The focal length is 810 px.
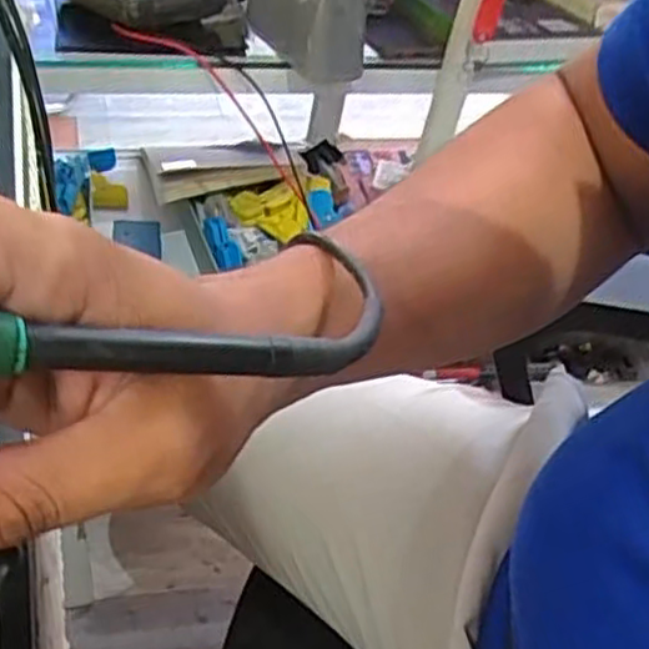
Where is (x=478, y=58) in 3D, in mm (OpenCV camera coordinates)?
(147, -257, 874)

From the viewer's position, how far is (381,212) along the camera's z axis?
31.8 centimetres

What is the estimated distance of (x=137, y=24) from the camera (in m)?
0.830

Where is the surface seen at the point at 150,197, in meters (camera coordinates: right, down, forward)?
(-0.262, -0.182, 1.210)

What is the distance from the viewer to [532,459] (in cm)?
44.3

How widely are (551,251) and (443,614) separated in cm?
22.7

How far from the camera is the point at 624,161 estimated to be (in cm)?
36.9

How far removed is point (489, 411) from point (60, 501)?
394 mm

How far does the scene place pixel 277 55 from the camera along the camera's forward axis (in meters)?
0.847

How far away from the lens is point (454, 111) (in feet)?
2.931

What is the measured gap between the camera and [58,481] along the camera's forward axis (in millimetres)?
168

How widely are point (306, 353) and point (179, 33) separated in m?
0.760

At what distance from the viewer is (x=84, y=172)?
1.019 meters

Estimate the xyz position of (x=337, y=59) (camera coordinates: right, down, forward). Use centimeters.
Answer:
(0.7, -24.4, 81.5)

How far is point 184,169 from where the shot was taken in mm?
1034

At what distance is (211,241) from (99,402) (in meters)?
0.820
